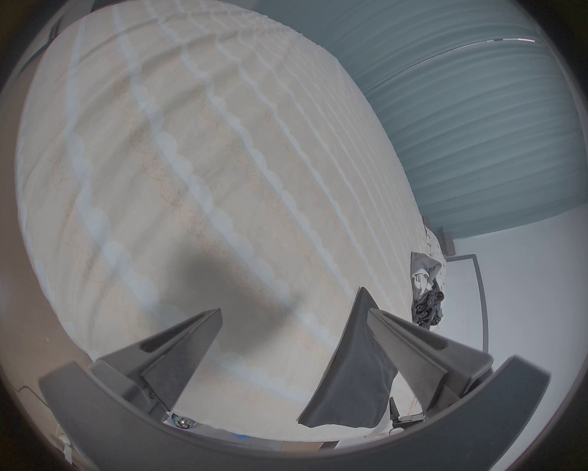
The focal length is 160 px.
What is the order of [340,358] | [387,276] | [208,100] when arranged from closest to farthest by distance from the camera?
[208,100] → [340,358] → [387,276]

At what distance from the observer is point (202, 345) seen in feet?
0.220

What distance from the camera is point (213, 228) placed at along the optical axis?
0.386ft

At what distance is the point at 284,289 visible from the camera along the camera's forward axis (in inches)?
5.93

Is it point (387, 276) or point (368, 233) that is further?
point (387, 276)

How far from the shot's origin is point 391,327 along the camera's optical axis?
0.064m

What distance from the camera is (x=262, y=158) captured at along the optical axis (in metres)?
0.162

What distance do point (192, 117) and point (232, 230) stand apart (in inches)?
4.63

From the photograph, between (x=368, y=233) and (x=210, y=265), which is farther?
(x=368, y=233)

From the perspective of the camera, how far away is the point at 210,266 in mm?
111

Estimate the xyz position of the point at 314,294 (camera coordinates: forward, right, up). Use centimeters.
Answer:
(17.5, 2.5, -6.8)

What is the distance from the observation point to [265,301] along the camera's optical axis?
135 mm

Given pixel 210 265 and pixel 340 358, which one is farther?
pixel 340 358

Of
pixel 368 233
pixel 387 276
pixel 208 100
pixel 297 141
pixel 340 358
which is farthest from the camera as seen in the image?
pixel 387 276

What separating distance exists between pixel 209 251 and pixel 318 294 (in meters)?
0.128

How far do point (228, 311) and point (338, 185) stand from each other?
23.9 centimetres

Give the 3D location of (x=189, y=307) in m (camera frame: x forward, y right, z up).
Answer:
(0.094, -0.073, -0.051)

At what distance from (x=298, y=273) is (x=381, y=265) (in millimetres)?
243

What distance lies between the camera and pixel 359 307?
0.721ft

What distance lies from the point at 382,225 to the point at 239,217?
0.359 metres

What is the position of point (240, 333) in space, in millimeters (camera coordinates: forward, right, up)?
(113, -43, -80)

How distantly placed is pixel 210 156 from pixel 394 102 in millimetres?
1594

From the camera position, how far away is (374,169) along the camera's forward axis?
0.429 metres
